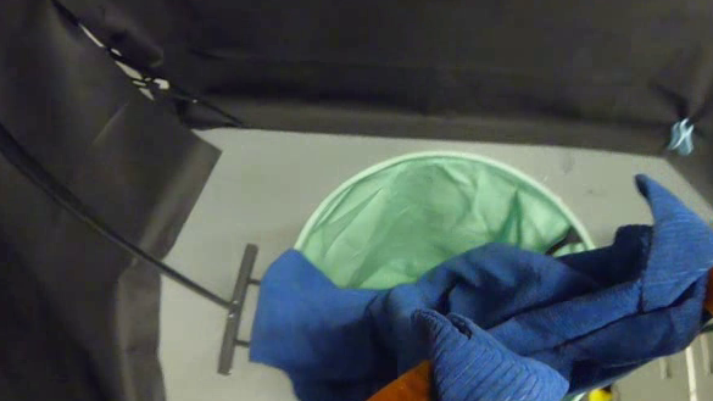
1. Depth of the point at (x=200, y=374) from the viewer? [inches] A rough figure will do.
27 in.
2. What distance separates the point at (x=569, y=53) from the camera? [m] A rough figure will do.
0.65 m.
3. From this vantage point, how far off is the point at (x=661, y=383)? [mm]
418 mm.
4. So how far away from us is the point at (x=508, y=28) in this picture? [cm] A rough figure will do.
62 cm.
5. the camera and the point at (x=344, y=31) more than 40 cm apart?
Yes.
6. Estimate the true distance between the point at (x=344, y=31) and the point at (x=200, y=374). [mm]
821 mm.
